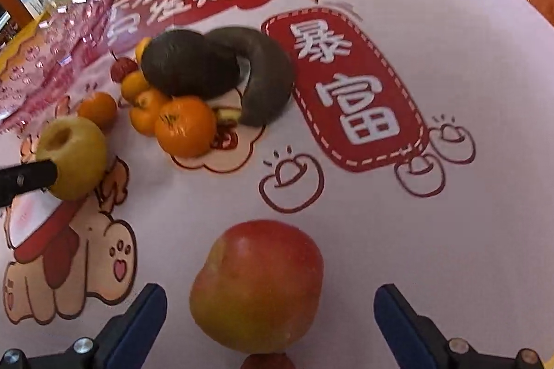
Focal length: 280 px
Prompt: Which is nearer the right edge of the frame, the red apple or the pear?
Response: The red apple.

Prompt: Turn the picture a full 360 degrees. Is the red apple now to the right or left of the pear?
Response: Right.

